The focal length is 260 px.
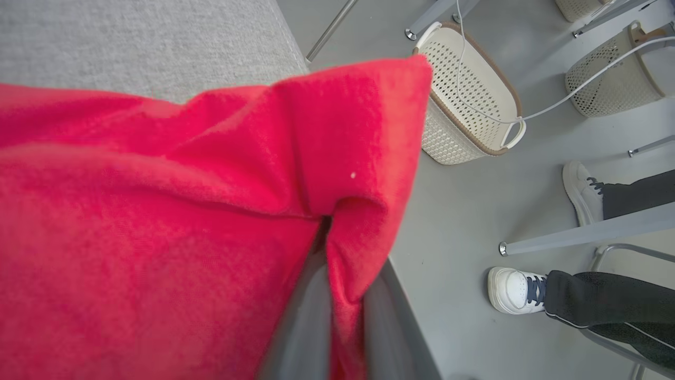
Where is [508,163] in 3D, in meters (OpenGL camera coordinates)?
(0.535, 0.078, -0.797)

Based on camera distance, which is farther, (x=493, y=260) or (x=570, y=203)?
(x=570, y=203)

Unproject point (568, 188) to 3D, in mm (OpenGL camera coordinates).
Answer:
(798, -1, -869)

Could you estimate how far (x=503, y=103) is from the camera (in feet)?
2.382

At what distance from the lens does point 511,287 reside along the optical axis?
61.8 centimetres

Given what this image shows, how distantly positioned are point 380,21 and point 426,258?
0.675 meters

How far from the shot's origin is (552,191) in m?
0.844

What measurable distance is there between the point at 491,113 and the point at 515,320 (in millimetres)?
562

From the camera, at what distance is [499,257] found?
69.1 centimetres

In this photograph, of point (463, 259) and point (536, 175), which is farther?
point (536, 175)

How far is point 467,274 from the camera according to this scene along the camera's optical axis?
63.0cm

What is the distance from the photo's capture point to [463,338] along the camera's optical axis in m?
0.568

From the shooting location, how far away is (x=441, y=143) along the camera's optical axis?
630 millimetres

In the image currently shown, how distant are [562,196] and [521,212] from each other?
0.829 ft

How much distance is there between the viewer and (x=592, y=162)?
3.236ft

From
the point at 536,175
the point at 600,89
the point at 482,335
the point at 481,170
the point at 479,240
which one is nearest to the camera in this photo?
the point at 482,335

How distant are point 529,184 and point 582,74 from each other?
67.9cm

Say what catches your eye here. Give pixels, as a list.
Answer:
- garment (158, 211)
